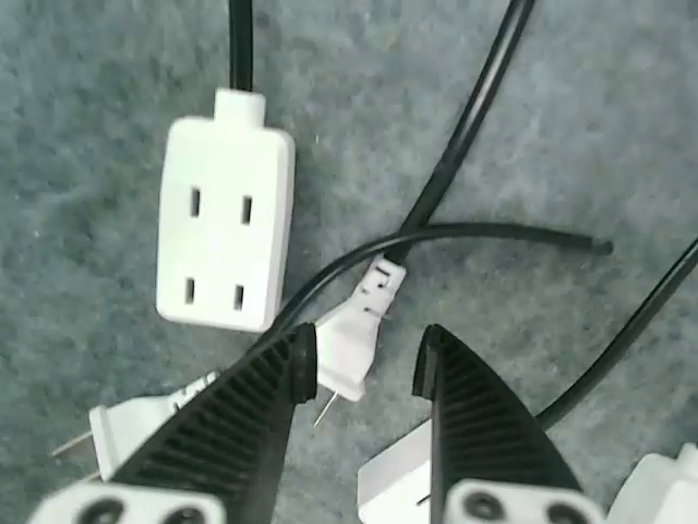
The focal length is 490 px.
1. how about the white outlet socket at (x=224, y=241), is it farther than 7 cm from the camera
Yes.
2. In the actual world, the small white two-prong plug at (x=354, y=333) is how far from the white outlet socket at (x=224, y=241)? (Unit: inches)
Approximately 1.7 in.
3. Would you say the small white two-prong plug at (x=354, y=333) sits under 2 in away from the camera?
No.
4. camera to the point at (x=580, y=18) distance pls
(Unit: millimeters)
It's about 118 mm away.
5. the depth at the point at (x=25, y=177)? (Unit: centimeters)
That's 13.4 cm.
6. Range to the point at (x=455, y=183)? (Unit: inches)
The point at (x=455, y=183) sits about 5.2 in away.
